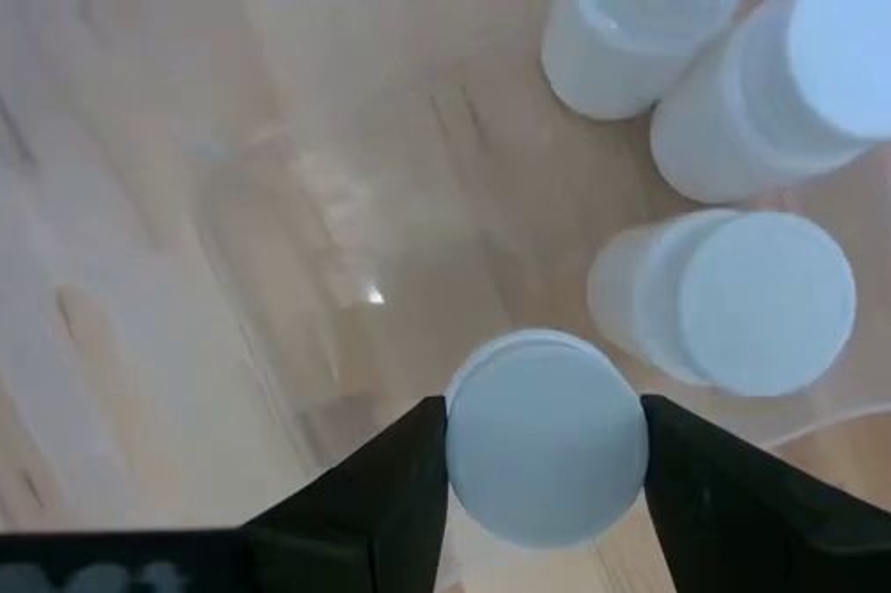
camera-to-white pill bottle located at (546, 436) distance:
0.098 metres
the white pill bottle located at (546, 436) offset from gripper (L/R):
left: 0.002 metres
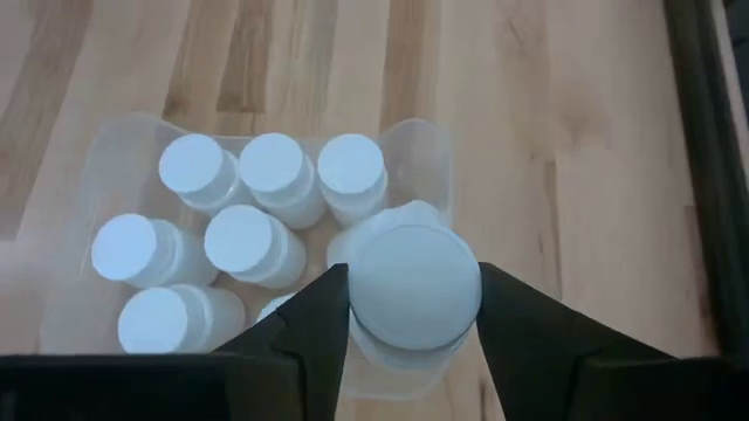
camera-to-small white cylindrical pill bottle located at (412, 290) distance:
0.095 metres
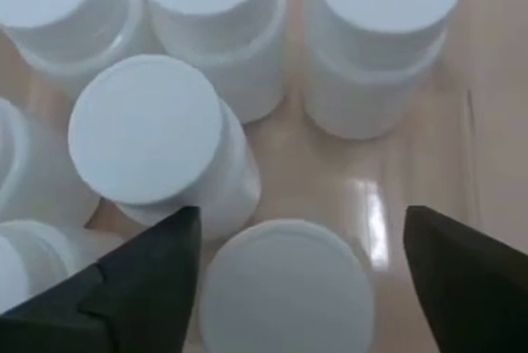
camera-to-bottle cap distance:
0.092 metres
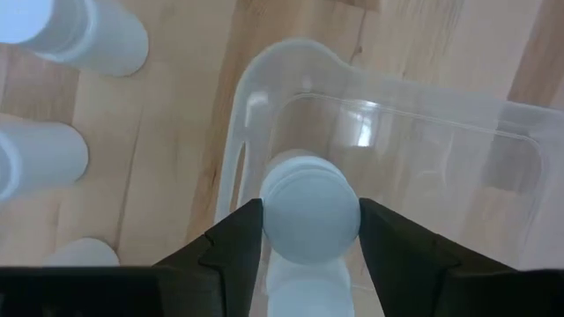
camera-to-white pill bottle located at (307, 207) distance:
0.103 metres
